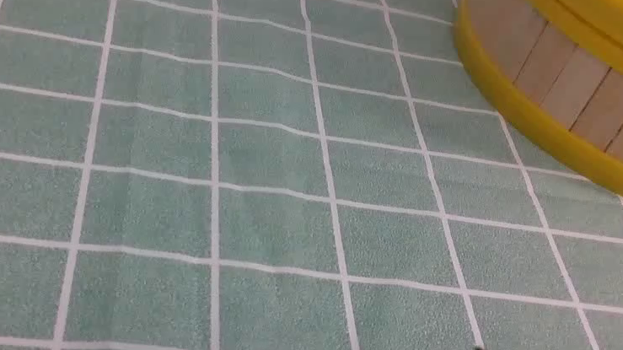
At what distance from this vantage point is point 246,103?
12.96 inches

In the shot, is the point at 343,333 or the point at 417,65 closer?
the point at 343,333

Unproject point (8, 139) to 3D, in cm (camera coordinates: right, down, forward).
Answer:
(-11.0, -1.3, 27.2)

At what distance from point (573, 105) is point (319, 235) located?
146mm

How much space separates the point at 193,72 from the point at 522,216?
15.4 cm

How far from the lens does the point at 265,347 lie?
23.9 centimetres

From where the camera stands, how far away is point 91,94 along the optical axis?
0.305m

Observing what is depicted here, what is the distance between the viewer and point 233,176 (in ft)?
0.960

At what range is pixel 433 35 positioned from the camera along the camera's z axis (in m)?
0.422

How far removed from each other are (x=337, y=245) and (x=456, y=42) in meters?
0.183

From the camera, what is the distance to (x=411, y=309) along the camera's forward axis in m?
0.269

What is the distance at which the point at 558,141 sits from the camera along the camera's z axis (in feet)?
1.197

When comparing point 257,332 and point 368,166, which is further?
point 368,166

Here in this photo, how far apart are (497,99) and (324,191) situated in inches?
4.98

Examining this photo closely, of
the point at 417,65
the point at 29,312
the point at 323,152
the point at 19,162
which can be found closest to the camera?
the point at 29,312

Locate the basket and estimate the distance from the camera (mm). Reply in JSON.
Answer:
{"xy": [606, 111], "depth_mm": 348}

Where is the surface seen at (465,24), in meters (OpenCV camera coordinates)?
(0.081, -0.079, 0.412)

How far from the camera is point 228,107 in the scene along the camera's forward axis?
32.4cm
